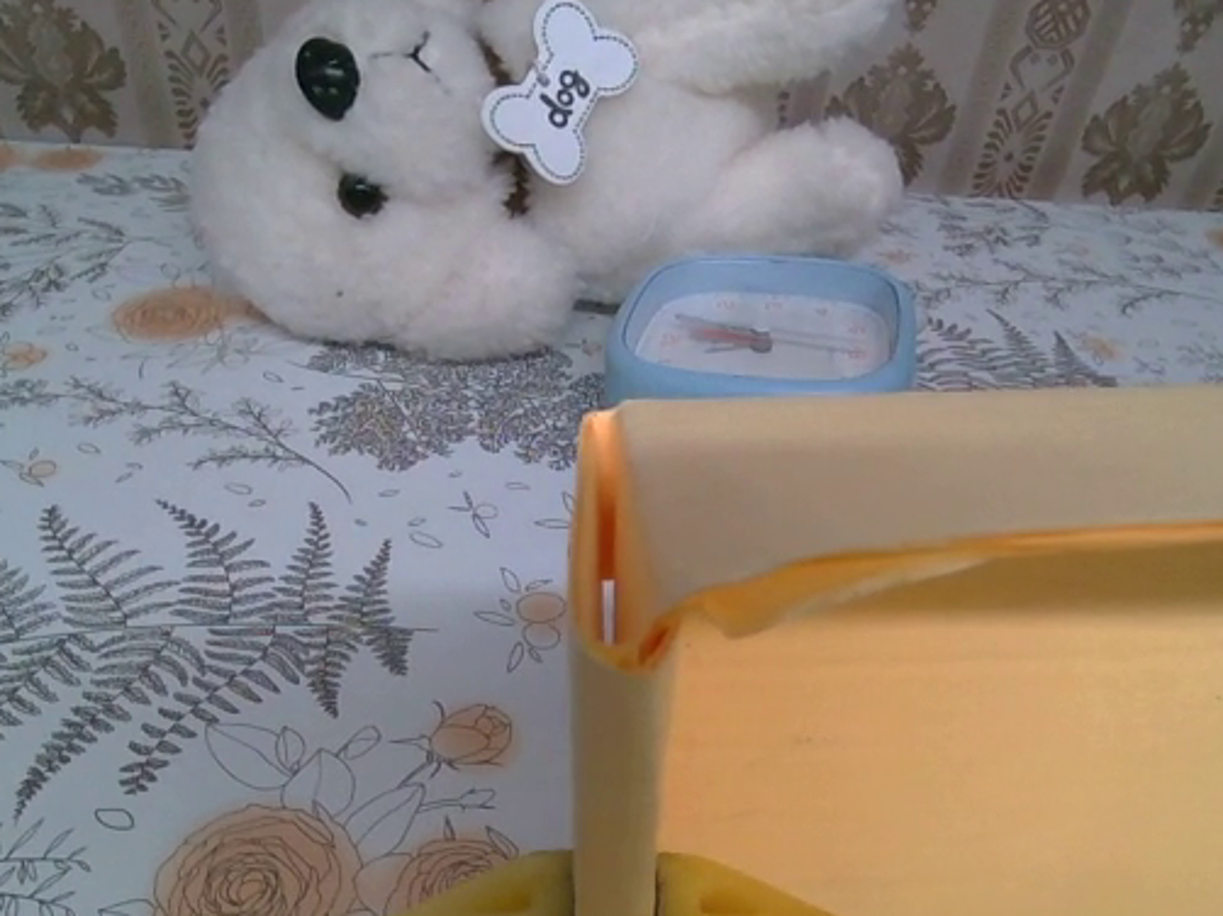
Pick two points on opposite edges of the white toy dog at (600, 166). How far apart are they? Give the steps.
Actual size ≈ 23.4 cm
Edges: (193, 166), (897, 166)
Apparent size = 897 − 193 = 704 px
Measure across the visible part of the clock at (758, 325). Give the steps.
Actual size ≈ 9.0 cm
Edges: (611, 333), (913, 318)
Apparent size = √((913 − 611)² + (333 − 318)²) = 302 px
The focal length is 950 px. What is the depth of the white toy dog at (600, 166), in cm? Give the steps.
Distance = focal length × actual size ÷ apparent size = 950 × 23.4 ÷ 704 = 31.6 cm
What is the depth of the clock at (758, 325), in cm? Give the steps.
Distance = focal length × actual size ÷ apparent size = 950 × 9.0 ÷ 302 = 28.3 cm
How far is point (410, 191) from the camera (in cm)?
29.1
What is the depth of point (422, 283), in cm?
30.6
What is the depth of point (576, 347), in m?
0.350
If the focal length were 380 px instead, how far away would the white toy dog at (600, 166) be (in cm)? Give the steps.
Distance = focal length × actual size ÷ apparent size = 380 × 23.4 ÷ 704 = 12.6 cm
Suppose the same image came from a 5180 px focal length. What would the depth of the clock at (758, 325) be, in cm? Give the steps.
Distance = focal length × actual size ÷ apparent size = 5180 × 9.0 ÷ 302 = 154.4 cm
